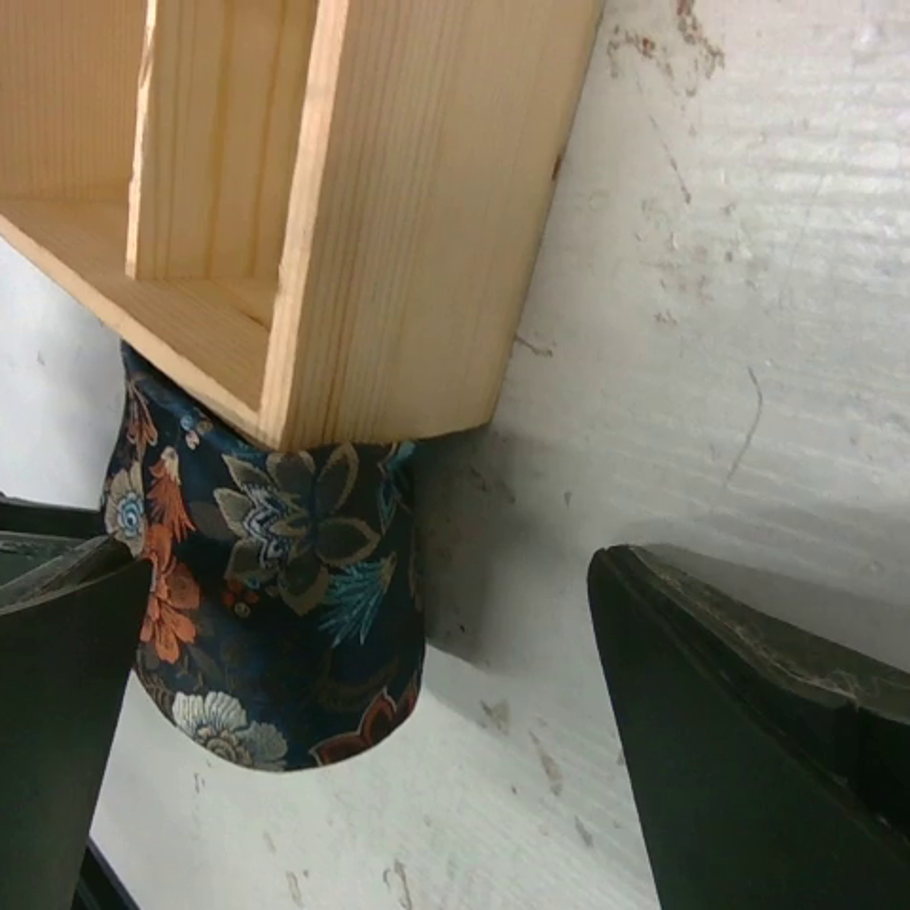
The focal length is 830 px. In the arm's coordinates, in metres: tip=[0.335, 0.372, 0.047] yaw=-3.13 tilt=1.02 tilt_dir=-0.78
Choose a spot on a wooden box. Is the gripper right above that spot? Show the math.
Wooden box: pixel (268, 162)
Going straight down, the gripper lands at: (365, 554)
Gap right in the image ≈ -0.066 m
Gap up in the image ≈ 0.076 m
Image right, in the arm's axes = (cos(yaw), sin(yaw)) = (cos(-3.13), sin(-3.13)) = (-1.000, -0.012)
Image up, in the arm's axes = (-sin(yaw), cos(yaw)) = (0.012, -1.000)
Move = gap right * image right + gap up * image up = -0.066 * (-1.000, -0.012) + 0.076 * (0.012, -1.000) = (0.067, -0.075) m
New position = tip + move = (0.335, 0.372) + (0.067, -0.075) = (0.402, 0.297) m
Length of the move = sqrt(0.067^2 + (-0.075)^2) = 0.101 m
Lined up (within 0.02 m)? 0.101 >= 0.02, so no
